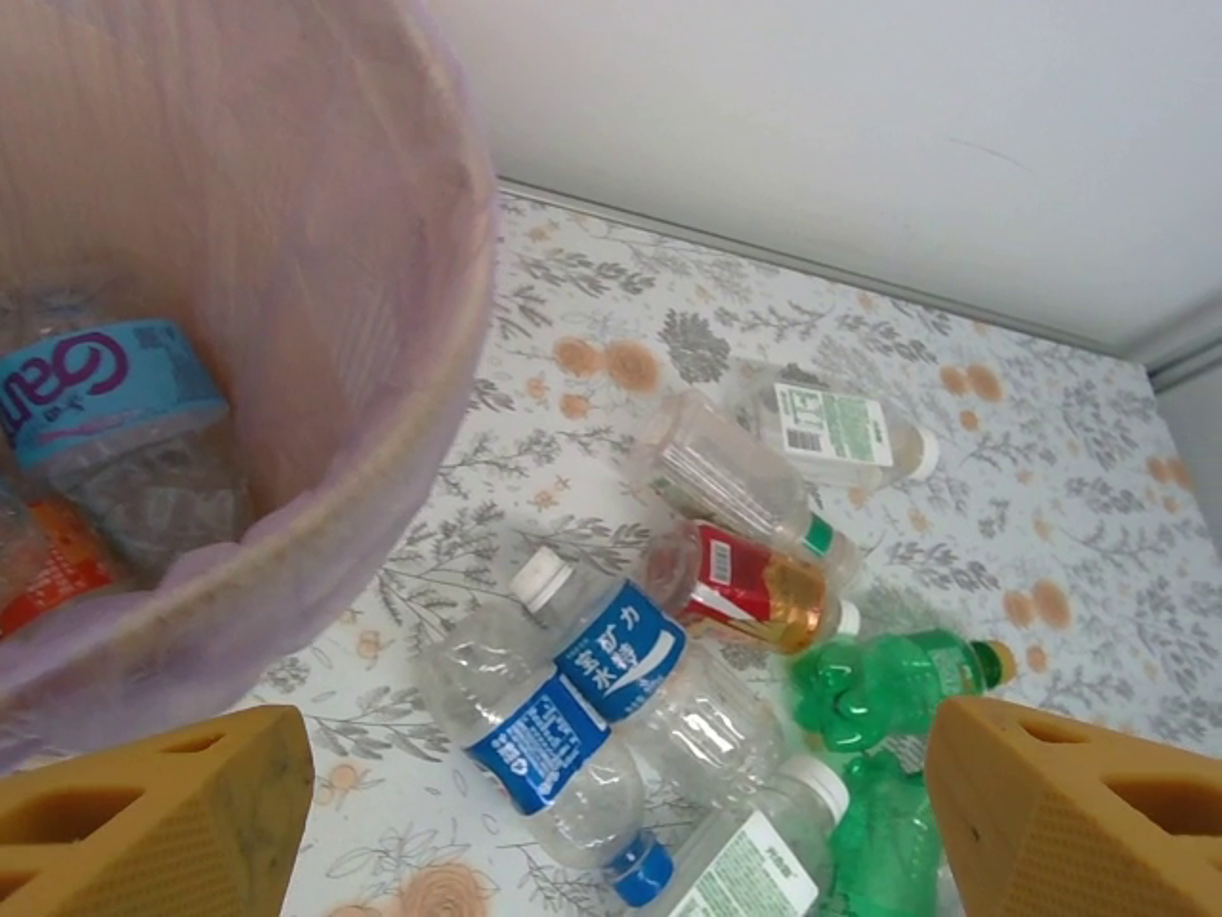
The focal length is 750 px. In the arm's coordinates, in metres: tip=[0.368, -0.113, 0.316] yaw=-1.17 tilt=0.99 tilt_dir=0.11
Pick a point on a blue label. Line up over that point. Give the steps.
Blue label: pixel (625, 654)
Spot straight below the gripper: (357, 820)
Error right in the image ≈ 0.111 m
Error up in the image ≈ 0.073 m
Image right, in the arm's axes = (cos(yaw), sin(yaw)) = (cos(-1.17), sin(-1.17)) = (0.390, -0.921)
Image up, in the arm's axes = (-sin(yaw), cos(yaw)) = (0.921, 0.390)
Move = error right × image right + error up × image up = 0.111 × (0.390, -0.921) + 0.073 × (0.921, 0.390) = (0.111, -0.074) m
Target = tip + move = (0.368, -0.113) + (0.111, -0.074) = (0.479, -0.187) m
Distance to move = √(0.111² + (-0.074)²) = 0.133 m
Lined up to begin with (within 0.02 m)? 0.133 ≥ 0.02, so no
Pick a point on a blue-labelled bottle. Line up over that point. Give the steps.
Blue-labelled bottle: pixel (694, 721)
Spot straight below the gripper: (357, 820)
Error right in the image ≈ 0.151 m
Error up in the image ≈ 0.044 m
Image right, in the arm's axes = (cos(yaw), sin(yaw)) = (cos(-1.17), sin(-1.17)) = (0.390, -0.921)
Image up, in the arm's axes = (-sin(yaw), cos(yaw)) = (0.921, 0.390)
Move = error right × image right + error up × image up = 0.151 × (0.390, -0.921) + 0.044 × (0.921, 0.390) = (0.099, -0.122) m
Target = tip + move = (0.368, -0.113) + (0.099, -0.122) = (0.467, -0.235) m
Distance to move = √(0.099² + (-0.122)²) = 0.157 m
Lined up to begin with (within 0.02 m)? 0.157 ≥ 0.02, so no
